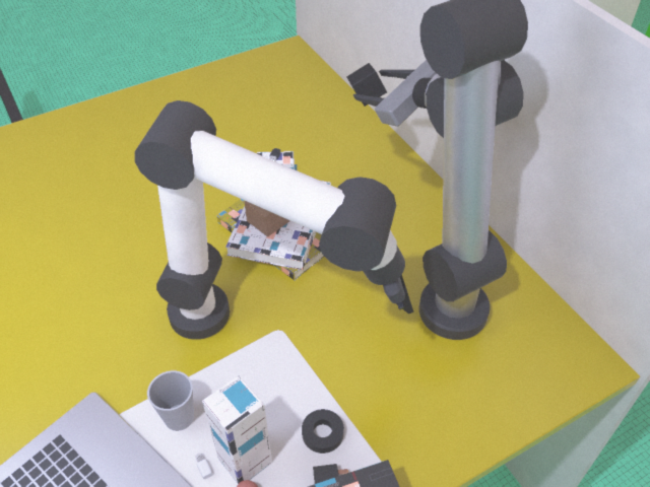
Work out whether the spot at <312, 421> or the box at <239, 429> is the more distant one. Tell me briefly.
=> Probably the spot at <312, 421>.
Say how far the plug at <203, 466> is from the box at <239, 429>. Tell me briefly.
=> They're about 18.1 centimeters apart.
So how far away from us is the spot at <27, 447> in this picture? Tell me briefly.
=> Maybe 112.8 centimeters.
